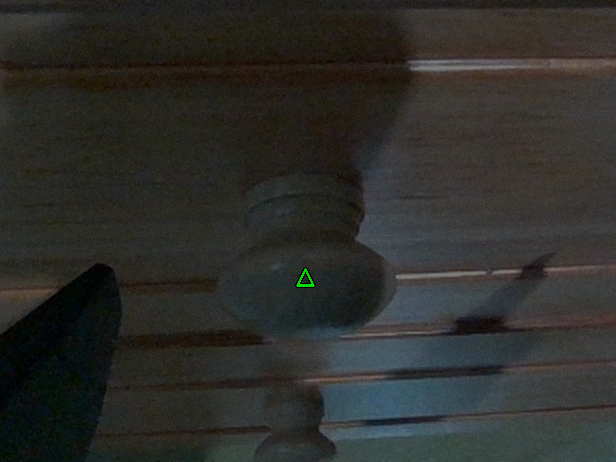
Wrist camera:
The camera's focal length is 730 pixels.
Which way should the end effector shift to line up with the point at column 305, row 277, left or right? left
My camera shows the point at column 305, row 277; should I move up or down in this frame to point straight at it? up
